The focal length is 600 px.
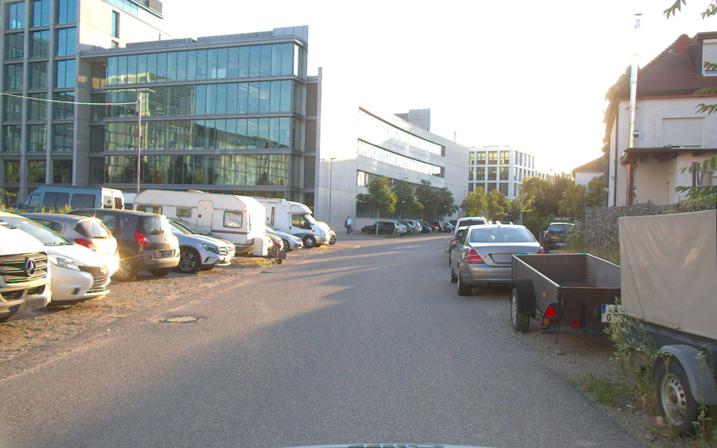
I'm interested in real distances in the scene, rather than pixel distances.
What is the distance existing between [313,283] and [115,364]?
9051 mm

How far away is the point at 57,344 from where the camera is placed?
7.53 meters

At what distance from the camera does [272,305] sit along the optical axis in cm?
1139

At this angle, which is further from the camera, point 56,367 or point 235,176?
point 235,176

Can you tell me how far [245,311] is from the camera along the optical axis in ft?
34.6

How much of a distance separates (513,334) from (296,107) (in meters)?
54.5

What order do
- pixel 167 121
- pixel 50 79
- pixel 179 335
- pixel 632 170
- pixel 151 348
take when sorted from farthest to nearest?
1. pixel 50 79
2. pixel 167 121
3. pixel 632 170
4. pixel 179 335
5. pixel 151 348

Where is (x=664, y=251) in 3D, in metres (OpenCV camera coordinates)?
(2.47, 0.25, 4.98)

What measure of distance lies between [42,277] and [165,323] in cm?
187

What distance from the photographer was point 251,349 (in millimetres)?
7385

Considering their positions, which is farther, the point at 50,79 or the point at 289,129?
the point at 50,79

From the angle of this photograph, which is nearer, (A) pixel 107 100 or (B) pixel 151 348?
(B) pixel 151 348

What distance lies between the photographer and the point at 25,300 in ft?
24.8

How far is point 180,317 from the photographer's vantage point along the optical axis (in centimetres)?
983

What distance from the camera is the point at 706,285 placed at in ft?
14.4

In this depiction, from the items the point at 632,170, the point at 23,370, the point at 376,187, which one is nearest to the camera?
the point at 23,370

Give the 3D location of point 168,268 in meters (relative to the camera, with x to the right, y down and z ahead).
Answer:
(-5.11, 1.21, 15.72)

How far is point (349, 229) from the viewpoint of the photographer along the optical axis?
187 feet

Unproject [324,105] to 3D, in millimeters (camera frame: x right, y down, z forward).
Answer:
(-3859, -10564, 58031)

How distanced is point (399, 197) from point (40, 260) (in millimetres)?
59333

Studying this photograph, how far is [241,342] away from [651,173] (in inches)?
714

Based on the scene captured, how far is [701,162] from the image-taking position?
511cm

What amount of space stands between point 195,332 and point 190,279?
7.22 meters
